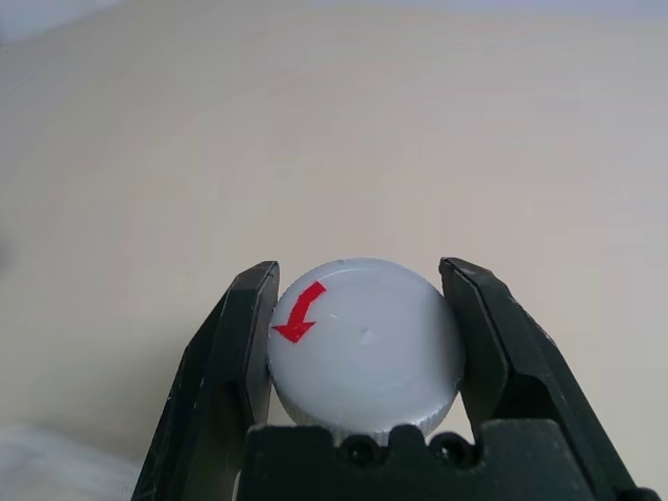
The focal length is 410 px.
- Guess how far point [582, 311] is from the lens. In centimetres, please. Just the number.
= 25.9
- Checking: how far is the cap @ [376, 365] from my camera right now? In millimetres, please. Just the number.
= 99
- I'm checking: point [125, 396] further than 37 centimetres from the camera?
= no
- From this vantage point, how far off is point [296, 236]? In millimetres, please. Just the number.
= 320
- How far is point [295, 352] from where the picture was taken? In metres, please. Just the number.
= 0.102
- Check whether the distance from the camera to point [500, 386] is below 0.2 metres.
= yes
